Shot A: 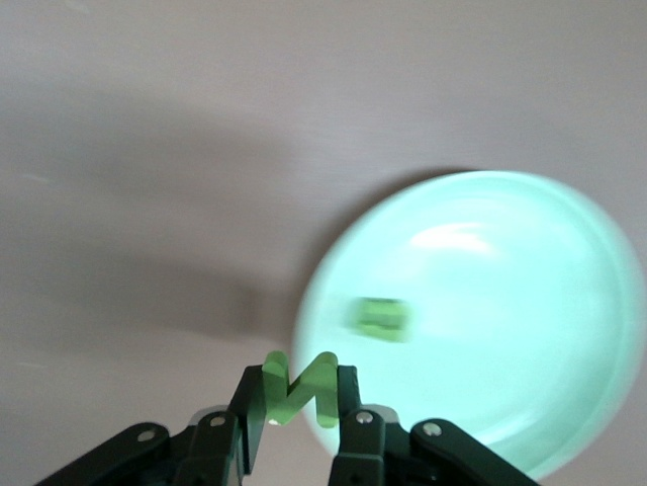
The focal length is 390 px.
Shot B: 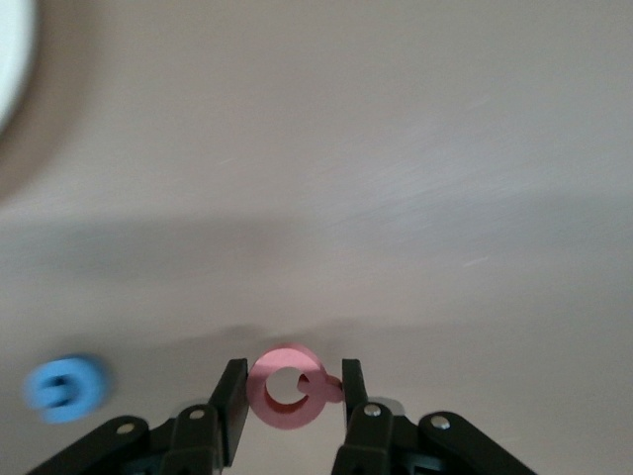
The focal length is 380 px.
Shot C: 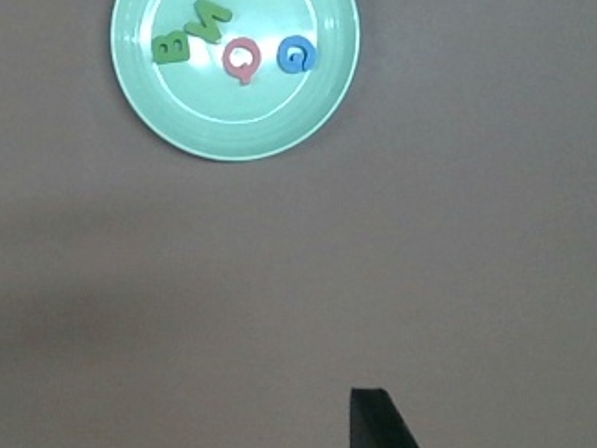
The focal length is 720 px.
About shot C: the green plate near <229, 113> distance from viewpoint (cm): 58.0
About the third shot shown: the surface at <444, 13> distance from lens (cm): 59.8
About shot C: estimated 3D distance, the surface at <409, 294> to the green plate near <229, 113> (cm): 21.4
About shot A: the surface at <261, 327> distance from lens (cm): 22.7
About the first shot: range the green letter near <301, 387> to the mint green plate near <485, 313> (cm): 14.0
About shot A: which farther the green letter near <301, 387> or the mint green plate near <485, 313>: mint green plate
